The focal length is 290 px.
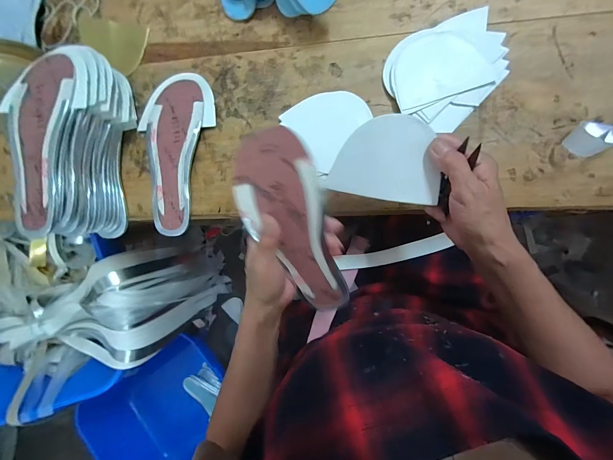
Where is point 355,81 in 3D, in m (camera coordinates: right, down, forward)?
(0.068, -0.205, 0.394)

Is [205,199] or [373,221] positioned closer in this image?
[205,199]

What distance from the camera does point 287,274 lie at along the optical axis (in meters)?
0.327

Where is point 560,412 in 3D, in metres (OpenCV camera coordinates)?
(0.168, 0.120, 0.189)

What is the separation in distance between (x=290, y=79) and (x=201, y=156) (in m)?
0.171

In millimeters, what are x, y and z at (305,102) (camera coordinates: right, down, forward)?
(-1, -180, 403)

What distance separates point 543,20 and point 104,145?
1.980 feet

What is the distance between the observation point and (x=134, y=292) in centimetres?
57.1

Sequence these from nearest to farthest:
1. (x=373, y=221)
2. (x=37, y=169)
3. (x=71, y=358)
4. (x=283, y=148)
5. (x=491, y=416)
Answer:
(x=491, y=416)
(x=283, y=148)
(x=37, y=169)
(x=373, y=221)
(x=71, y=358)

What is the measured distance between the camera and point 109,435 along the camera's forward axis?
3.537 ft

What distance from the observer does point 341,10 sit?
396 millimetres

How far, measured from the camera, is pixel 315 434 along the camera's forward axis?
206mm

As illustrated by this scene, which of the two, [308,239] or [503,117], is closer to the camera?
[308,239]

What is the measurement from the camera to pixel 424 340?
0.251 metres

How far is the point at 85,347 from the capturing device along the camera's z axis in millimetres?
623

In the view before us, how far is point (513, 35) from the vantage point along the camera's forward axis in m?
0.365

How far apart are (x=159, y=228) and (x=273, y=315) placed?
230 millimetres

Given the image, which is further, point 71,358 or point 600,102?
point 71,358

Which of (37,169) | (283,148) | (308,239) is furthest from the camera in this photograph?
(37,169)

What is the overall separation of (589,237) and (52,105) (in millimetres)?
1353

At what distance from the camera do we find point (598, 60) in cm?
35.4

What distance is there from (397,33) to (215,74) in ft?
0.865

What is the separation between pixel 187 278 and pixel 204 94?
1.456 feet
